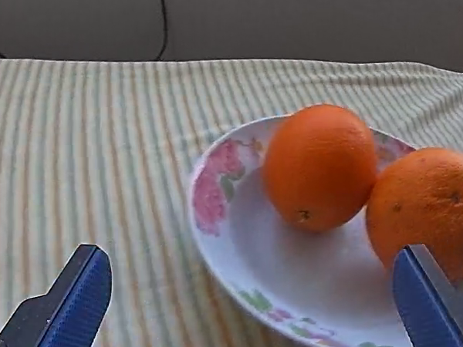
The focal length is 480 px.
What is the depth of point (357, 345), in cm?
19.0
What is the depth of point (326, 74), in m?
0.433
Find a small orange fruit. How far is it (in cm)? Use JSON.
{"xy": [319, 169], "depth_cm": 24.0}
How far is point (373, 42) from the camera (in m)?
0.707
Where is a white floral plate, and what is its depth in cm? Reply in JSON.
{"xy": [319, 288], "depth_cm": 24.2}
